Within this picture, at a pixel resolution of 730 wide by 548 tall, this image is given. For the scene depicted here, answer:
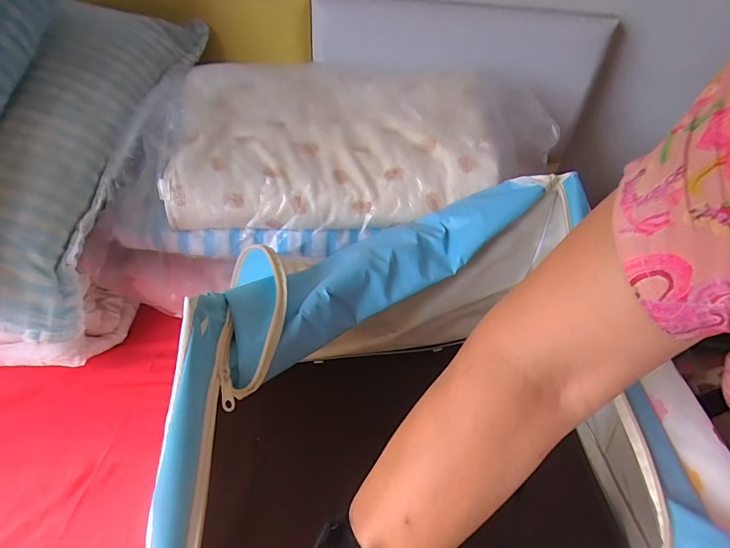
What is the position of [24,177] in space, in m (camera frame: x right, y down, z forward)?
(-0.352, -0.100, 0.420)

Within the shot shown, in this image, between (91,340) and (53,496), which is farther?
(91,340)

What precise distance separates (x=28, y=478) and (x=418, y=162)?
0.629 metres

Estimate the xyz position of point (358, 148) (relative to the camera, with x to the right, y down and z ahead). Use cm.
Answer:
(-0.9, -17.0, 55.2)

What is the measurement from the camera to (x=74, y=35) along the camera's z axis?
18.74 inches

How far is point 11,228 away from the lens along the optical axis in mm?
409

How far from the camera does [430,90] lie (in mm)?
581

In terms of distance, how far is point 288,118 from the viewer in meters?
0.557

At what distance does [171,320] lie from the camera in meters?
0.630

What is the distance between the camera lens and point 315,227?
0.534 m

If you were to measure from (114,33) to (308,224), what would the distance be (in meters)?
0.338

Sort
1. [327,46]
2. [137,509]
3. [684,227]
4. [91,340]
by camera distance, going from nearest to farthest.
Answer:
[684,227] < [137,509] < [91,340] < [327,46]

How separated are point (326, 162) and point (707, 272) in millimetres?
448

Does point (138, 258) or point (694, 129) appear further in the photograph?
point (138, 258)

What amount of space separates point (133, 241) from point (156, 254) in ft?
0.106

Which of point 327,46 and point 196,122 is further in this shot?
point 327,46

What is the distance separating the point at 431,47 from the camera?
40.11 inches

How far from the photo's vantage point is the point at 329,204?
524 millimetres

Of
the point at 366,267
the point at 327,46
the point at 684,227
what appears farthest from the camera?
the point at 327,46

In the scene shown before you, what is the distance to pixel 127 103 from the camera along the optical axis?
1.711 feet

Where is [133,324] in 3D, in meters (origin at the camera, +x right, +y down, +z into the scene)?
(-0.360, 0.078, 0.630)

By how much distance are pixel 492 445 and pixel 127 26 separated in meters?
0.632

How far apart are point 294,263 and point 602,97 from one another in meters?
0.676
